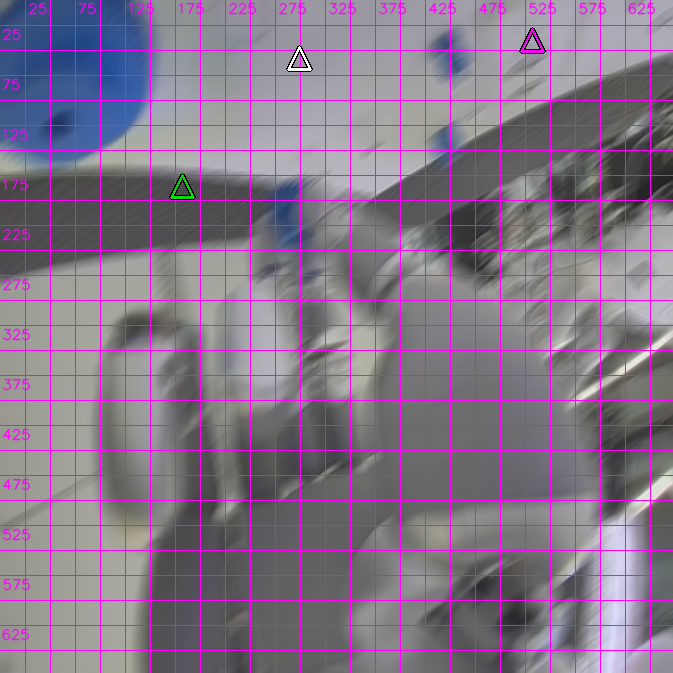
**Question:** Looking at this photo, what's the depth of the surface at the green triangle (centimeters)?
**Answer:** 14.3 centimeters

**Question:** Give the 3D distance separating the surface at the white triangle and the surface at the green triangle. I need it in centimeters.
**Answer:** 9.2 centimeters

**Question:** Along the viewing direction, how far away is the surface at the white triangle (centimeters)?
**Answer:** 9.5 centimeters

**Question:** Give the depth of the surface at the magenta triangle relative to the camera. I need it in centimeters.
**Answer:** 10.1 centimeters

